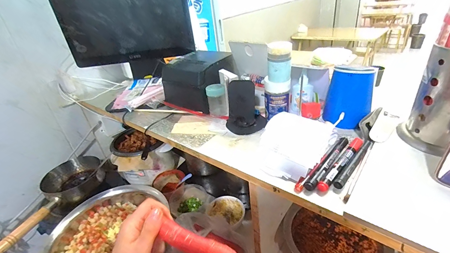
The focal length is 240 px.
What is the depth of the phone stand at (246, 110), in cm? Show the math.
Edge pixels: (246, 80), (246, 134)
True size across the line of sight ≈ 11.9 cm
Size in pixels = 134 − 80 = 54 px
Distance from the camera = focal length × true size ÷ size in pixels = 240 × 11.9 ÷ 54 = 52.9 cm
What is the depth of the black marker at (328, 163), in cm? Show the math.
Edge pixels: (346, 138), (307, 189)
True size across the line of sight ≈ 10.9 cm
Size in pixels = √((346 − 307)² + (189 − 138)²) = 64 px
Distance from the camera = focal length × true size ÷ size in pixels = 240 × 10.9 ÷ 64 = 40.9 cm
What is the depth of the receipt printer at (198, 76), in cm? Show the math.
Edge pixels: (162, 70), (237, 70)
True size across the line of sight ≈ 20.9 cm
Size in pixels = 237 − 162 = 75 px
Distance from the camera = focal length × true size ÷ size in pixels = 240 × 20.9 ÷ 75 = 66.9 cm
